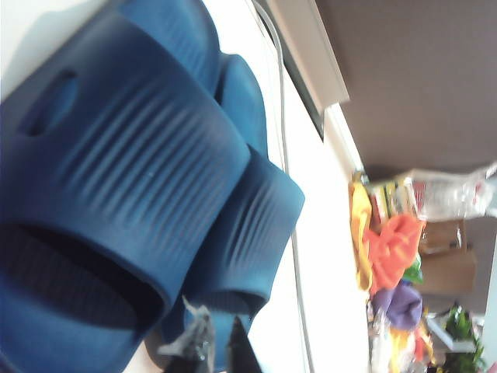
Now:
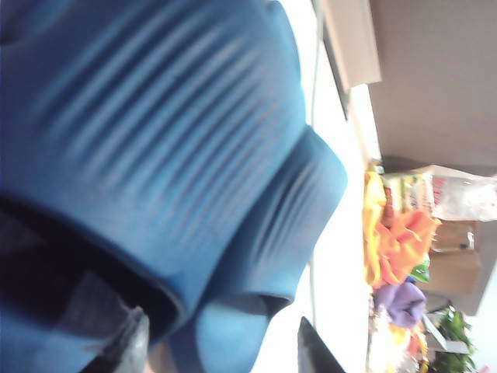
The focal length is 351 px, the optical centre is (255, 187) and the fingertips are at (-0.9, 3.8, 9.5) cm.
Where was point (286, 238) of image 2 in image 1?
[252, 244]
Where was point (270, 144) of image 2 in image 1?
[220, 174]
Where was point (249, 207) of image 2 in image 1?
[212, 221]
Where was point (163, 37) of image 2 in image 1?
[135, 116]
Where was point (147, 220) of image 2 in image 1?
[133, 235]
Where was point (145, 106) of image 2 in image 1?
[127, 161]
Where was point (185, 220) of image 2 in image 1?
[161, 233]
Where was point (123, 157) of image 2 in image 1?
[115, 195]
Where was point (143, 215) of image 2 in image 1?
[130, 232]
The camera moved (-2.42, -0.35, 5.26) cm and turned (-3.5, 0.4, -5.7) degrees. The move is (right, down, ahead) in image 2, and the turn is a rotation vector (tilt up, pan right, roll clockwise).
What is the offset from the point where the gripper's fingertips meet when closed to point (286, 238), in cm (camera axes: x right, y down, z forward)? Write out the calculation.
Match in image 1: (252, 244)
Lens distortion: small
Without the rotation = (252, 244) rotated by (3.5, -0.4, 5.7) degrees = (245, 222)
Shift in x = 245 - 286 = -41 px
Pixels from centre = 245 - 255 = -10 px
Depth = (focal length * move right - pixels from centre * move ahead) / shift = (351 * (-2.42) - (-10) * 5.26) / (-41) = (-849.42 - (-52.6)) / (-41) = -796.82 / (-41) = 19.4 cm
Right of the camera = (x - centre x) * depth / focal length = (286 - 255) * 19.4 / 351 = 1.7 cm
Down from the camera = (y - centre y) * depth / focal length = (238 - 187) * 19.4 / 351 = 2.8 cm
From the fingertips = (right, down, depth) - fingertips = (1.7, 2.8, 19.4) - (-0.9, 3.8, 9.5) = (2.6, -1.0, 9.9) cm
Between the fingers? no
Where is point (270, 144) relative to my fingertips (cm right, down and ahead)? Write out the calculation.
Match in image 1: (220, 174)
Lens distortion: small
Without the rotation = (220, 174) rotated by (3.5, -0.4, 5.7) degrees = (220, 149)
Shift in x = 220 - 270 = -50 px
Pixels from centre = 220 - 255 = -35 px
Depth = (focal length * move right - pixels from centre * move ahead) / shift = (351 * (-2.42) - (-35) * 5.26) / (-50) = (-849.42 - (-184.1)) / (-50) = -665.32 / (-50) = 13.3 cm
Right of the camera = (x - centre x) * depth / focal length = (270 - 255) * 13.3 / 351 = 0.6 cm
Down from the camera = (y - centre y) * depth / focal length = (144 - 187) * 13.3 / 351 = -1.6 cm
From the fingertips = (right, down, depth) - fingertips = (0.6, -1.6, 13.3) - (-0.9, 3.8, 9.5) = (1.5, -5.4, 3.8) cm
Between the fingers? no
